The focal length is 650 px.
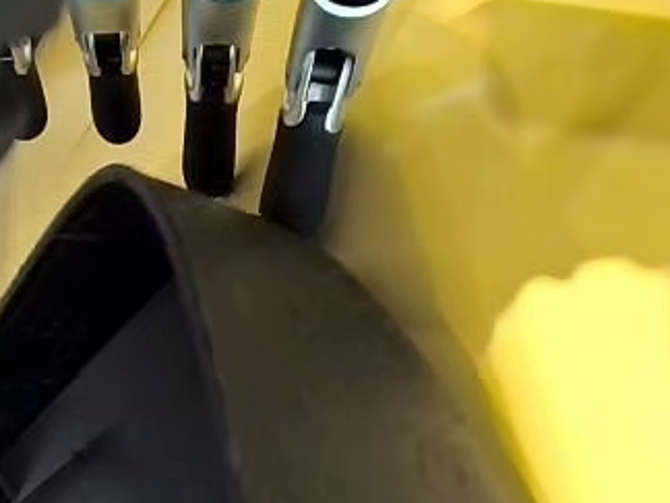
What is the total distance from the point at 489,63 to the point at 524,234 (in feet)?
0.11

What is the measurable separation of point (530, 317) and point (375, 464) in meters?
0.04

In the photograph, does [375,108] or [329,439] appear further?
[375,108]

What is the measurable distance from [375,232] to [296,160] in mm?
22

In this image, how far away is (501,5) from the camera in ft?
0.41

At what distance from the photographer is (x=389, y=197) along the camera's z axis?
0.14 meters

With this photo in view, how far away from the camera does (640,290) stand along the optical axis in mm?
101

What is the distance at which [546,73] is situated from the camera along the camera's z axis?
0.387 ft

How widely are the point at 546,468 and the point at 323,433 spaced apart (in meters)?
0.04

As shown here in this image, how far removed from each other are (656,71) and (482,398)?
2.12 inches

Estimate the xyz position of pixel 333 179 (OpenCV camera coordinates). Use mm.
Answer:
(-1, -16, 148)

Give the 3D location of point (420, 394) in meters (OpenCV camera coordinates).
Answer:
(0.012, 0.021, 0.102)

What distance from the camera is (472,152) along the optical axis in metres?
0.12

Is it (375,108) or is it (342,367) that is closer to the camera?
(342,367)

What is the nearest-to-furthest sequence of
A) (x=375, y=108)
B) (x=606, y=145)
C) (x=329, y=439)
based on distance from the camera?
1. (x=329, y=439)
2. (x=606, y=145)
3. (x=375, y=108)

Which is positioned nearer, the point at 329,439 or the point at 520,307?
the point at 329,439

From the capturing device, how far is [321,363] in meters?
0.09

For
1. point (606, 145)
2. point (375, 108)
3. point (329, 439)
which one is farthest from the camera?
point (375, 108)

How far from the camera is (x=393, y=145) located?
0.14m

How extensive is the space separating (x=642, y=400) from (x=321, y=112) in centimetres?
6.6

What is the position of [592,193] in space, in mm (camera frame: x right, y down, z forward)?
(37, -9, 108)

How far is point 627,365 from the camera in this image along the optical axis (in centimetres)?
10.0

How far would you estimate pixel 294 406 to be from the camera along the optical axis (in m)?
0.08
